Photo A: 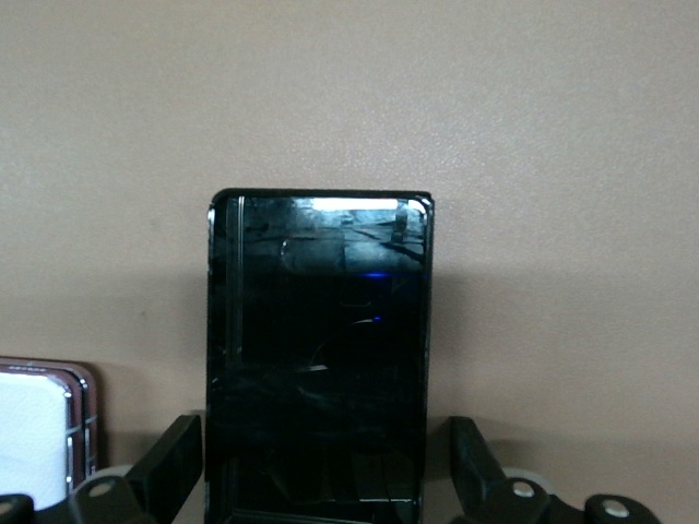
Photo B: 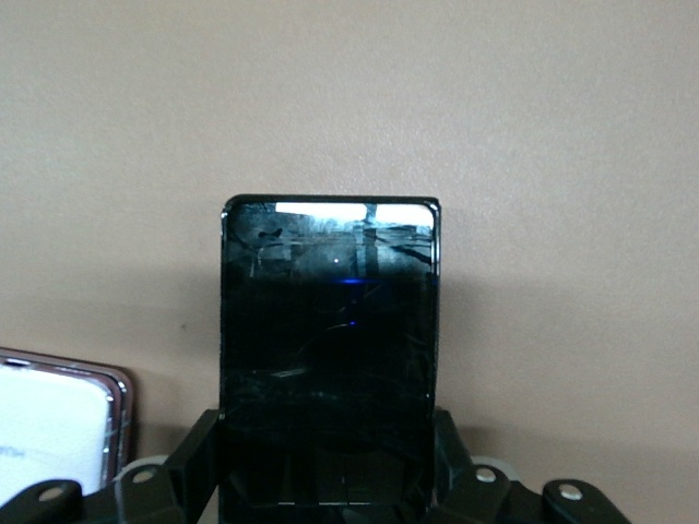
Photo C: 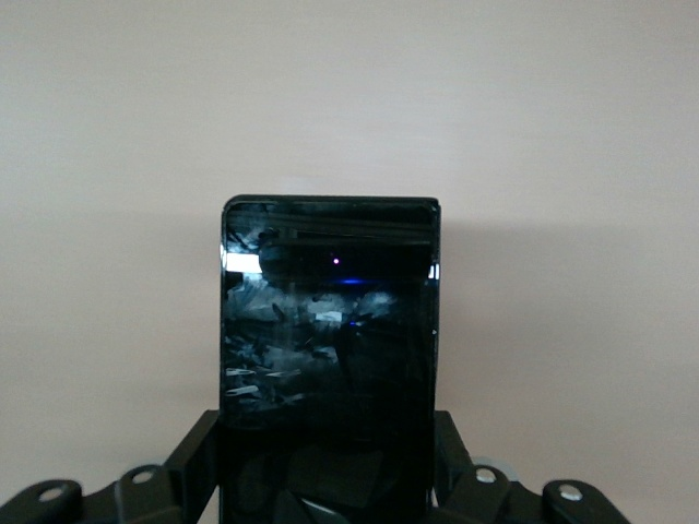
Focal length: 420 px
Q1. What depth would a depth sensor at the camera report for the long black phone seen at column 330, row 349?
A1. around 13.0 cm

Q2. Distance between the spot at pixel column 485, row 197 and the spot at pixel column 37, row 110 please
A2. around 26.0 cm

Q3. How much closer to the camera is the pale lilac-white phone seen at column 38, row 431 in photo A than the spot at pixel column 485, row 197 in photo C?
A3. 9.8 cm

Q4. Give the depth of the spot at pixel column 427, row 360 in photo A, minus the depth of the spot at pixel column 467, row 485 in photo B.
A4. 2.3 cm

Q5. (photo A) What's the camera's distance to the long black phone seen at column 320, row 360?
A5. around 12.7 cm

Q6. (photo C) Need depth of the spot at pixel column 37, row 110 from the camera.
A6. around 24.2 cm

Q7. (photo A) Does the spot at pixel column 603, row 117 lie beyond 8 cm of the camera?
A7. yes

